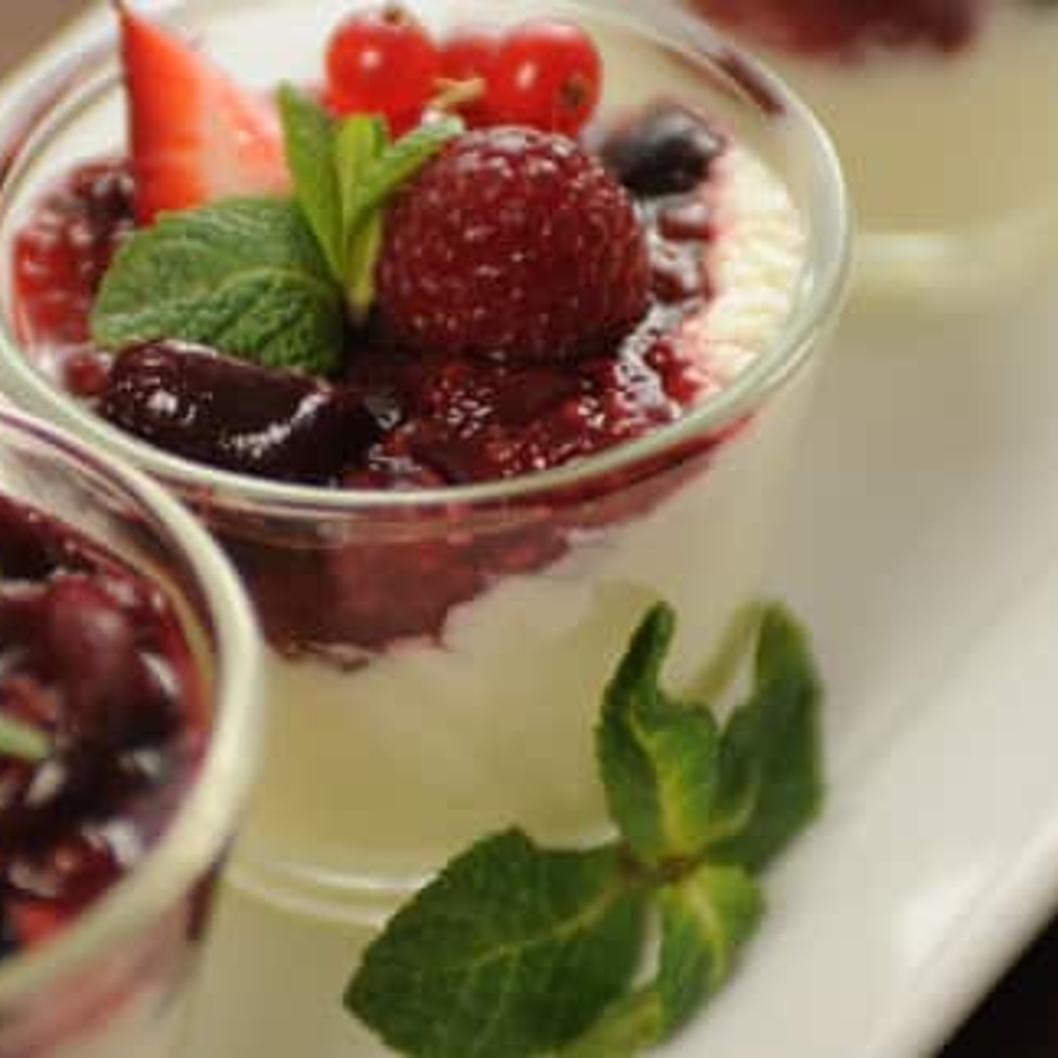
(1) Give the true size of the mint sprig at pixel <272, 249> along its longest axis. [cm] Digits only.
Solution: 3
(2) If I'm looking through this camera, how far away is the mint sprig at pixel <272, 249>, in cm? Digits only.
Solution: 33
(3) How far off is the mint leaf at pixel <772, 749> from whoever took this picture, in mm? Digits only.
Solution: 341
